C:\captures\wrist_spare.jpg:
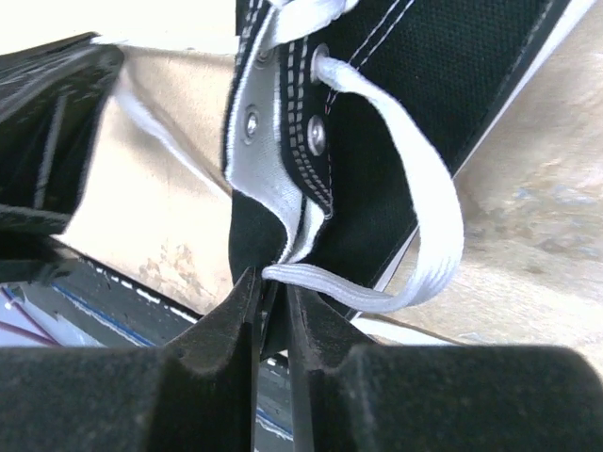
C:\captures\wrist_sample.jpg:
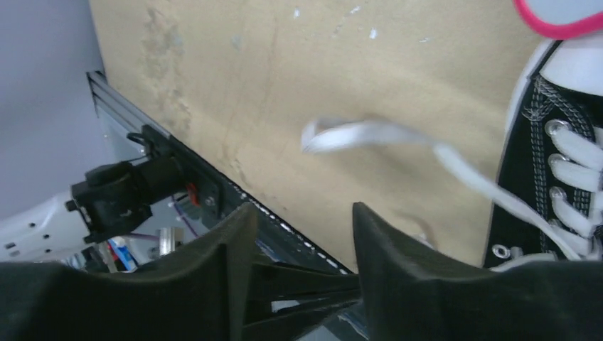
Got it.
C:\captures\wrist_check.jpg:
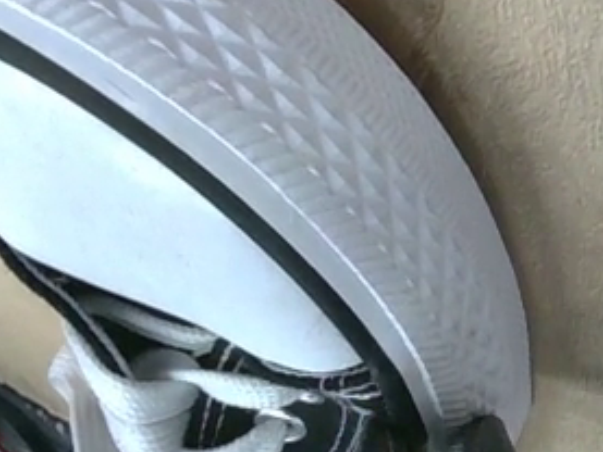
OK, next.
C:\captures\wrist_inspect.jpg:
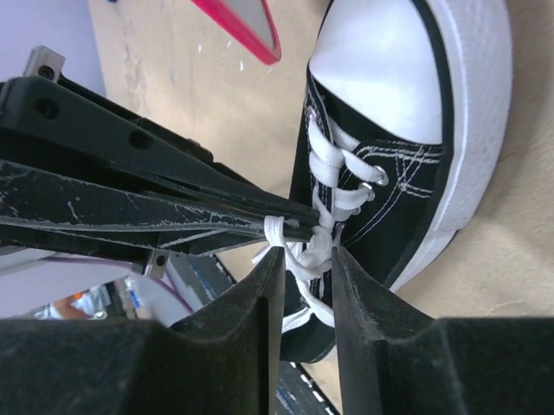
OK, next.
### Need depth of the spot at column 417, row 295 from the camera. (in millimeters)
193

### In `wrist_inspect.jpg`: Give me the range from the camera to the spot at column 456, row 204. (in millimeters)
137

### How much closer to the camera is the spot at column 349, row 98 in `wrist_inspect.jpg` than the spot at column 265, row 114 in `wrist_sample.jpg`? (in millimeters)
175

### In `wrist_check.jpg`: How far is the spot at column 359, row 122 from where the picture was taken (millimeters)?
109

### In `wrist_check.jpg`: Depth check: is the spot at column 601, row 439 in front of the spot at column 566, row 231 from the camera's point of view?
nope

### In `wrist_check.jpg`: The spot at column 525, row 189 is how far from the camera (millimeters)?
122

